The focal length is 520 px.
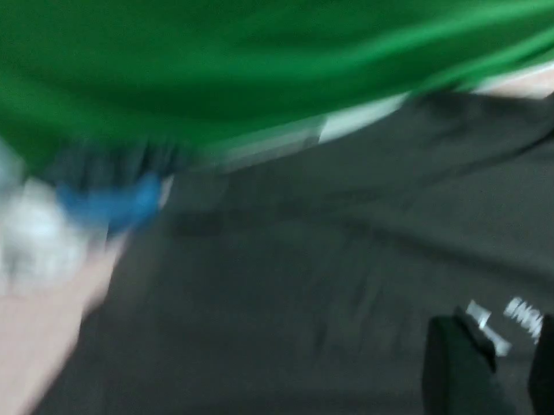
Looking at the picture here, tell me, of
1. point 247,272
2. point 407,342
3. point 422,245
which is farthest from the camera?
point 247,272

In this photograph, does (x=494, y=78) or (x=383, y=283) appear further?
(x=494, y=78)

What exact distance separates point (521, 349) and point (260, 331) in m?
0.211

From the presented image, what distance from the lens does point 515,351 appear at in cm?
35.3

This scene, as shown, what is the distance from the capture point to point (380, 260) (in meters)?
0.461

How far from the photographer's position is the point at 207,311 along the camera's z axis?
1.651 feet

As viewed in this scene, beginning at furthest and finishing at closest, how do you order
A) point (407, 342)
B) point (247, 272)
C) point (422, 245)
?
point (247, 272) > point (422, 245) > point (407, 342)

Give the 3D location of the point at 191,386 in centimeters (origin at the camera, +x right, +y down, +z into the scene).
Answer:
(-7.2, 15.2, 44.6)

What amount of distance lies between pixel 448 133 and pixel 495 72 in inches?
3.46

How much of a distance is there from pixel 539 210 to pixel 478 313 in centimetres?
11.1

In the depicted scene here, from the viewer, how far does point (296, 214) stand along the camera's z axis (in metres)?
0.554

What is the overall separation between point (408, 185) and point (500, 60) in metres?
0.175

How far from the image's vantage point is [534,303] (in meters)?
0.373

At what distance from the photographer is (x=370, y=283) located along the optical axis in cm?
44.7

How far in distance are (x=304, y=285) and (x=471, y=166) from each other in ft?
0.649

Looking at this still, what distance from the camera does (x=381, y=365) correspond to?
387mm

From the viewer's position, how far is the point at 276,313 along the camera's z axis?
0.465 meters

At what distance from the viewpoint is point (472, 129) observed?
0.535 metres

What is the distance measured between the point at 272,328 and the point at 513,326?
19.5 cm

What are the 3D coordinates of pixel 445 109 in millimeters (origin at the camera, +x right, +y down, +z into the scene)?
(187, -109, 574)

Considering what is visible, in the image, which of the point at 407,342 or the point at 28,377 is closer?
the point at 407,342

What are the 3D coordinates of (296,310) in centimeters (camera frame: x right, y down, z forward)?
(1.7, 9.1, 45.9)

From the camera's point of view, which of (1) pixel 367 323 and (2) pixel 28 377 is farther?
(2) pixel 28 377
